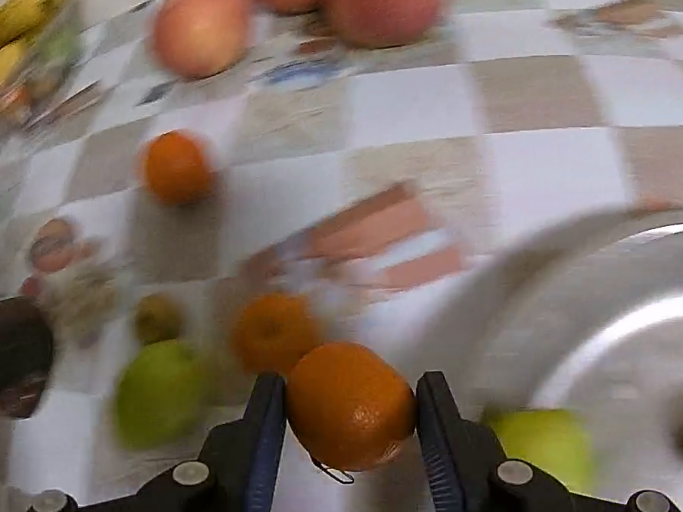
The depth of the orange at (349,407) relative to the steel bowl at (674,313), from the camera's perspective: closer.
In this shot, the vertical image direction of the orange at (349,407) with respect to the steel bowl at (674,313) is down.
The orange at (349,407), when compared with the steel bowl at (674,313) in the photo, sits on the left.
